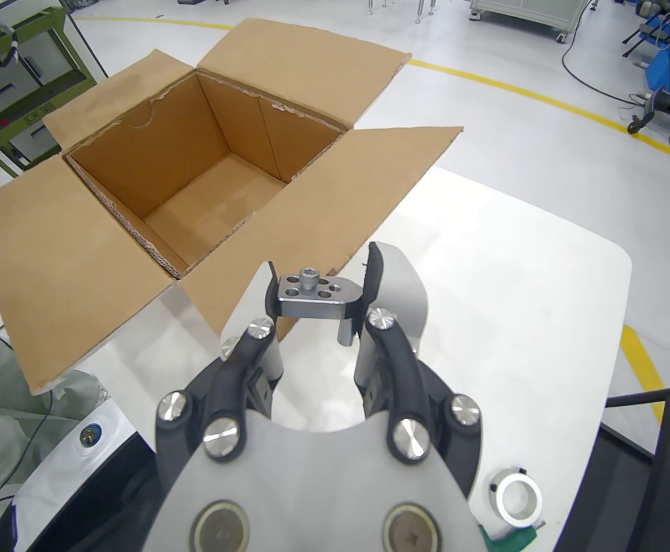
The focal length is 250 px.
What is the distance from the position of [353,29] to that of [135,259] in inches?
112.22

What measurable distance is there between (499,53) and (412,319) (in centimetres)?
274.8

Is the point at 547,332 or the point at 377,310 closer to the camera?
the point at 377,310

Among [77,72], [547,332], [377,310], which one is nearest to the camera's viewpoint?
[377,310]

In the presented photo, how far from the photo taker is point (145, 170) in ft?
1.305

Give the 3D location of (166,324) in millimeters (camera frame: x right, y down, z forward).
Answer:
(-231, 86, 357)

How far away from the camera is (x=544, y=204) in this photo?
3.790 ft

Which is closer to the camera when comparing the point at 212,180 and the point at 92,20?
the point at 212,180

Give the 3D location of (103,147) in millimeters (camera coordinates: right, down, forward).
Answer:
(-316, -168, 337)

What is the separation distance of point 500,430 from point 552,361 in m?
0.109

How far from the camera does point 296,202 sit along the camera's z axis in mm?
216

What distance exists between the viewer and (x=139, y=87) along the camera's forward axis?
0.358 m

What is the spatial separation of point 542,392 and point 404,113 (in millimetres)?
1672

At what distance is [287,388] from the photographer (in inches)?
12.09

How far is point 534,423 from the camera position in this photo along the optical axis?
0.261 meters

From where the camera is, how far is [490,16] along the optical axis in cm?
209.7

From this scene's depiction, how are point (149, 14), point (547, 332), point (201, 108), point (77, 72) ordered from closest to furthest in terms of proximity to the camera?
1. point (547, 332)
2. point (201, 108)
3. point (77, 72)
4. point (149, 14)

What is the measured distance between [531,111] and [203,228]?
2.059 metres

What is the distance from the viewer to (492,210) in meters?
0.384

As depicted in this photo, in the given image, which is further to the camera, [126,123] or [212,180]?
[212,180]

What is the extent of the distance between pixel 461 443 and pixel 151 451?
723 mm

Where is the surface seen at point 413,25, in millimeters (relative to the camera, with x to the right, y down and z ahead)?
(785, -2142, 2065)

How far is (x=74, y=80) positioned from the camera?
44.73 inches
